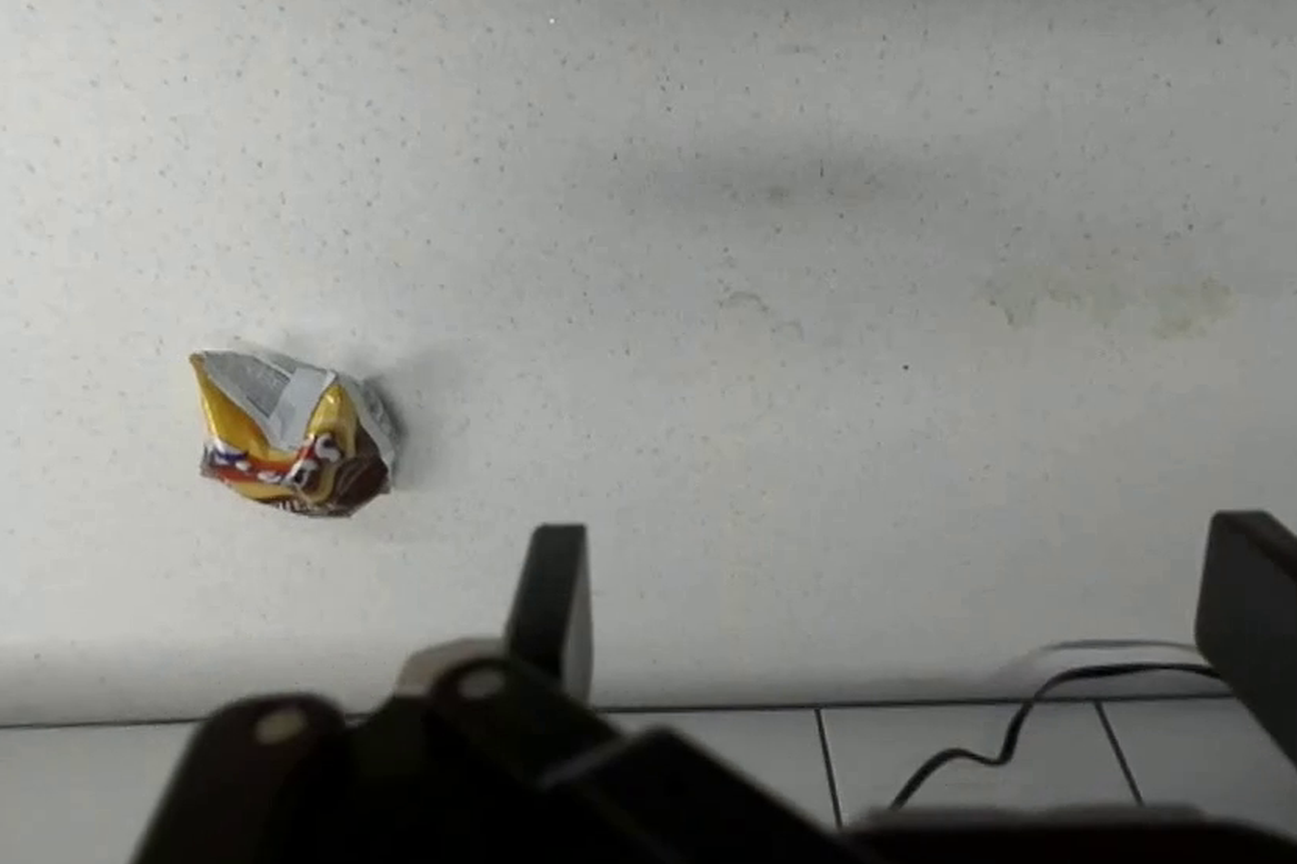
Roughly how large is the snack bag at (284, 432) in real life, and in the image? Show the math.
Real size ≈ 9.9 cm
Edge pixels: (204, 410), (392, 462)
Apparent size = sqrt((392 - 204)^2 + (462 - 410)^2) = 195 px
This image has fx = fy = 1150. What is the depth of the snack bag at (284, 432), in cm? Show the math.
Distance = focal length * real size / apparent size = 1150 * 9.9 / 195 = 58.4 cm
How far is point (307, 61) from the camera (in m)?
0.50
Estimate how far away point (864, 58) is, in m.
0.51
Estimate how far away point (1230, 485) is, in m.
0.69
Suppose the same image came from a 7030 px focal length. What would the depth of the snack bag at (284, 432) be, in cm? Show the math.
Distance = focal length * real size / apparent size = 7030 * 9.9 / 195 = 356.9 cm
